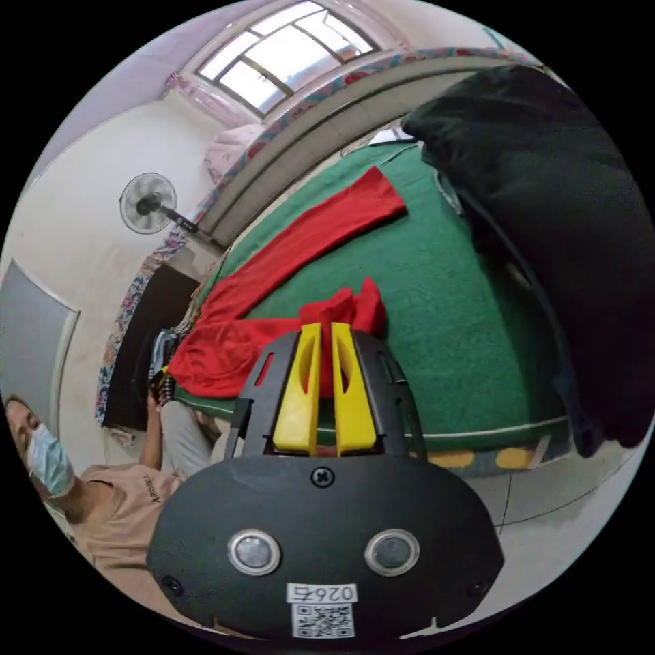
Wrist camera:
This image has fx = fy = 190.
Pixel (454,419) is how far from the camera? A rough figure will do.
151 millimeters
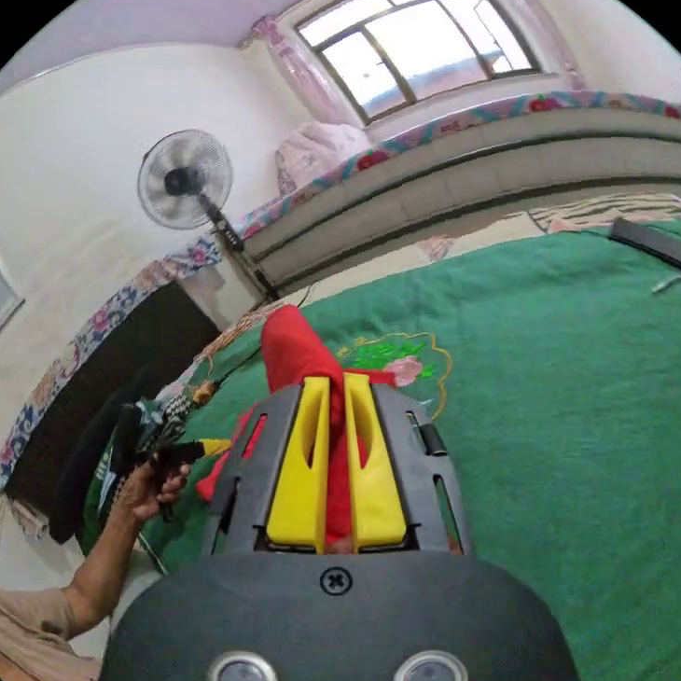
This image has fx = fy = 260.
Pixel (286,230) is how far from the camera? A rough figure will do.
1517 millimeters
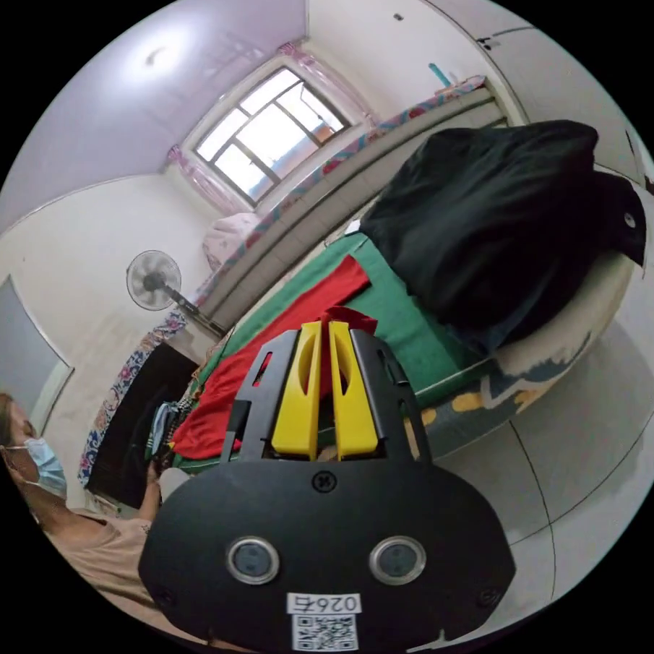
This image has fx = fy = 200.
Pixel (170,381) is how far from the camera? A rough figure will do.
1388 millimeters
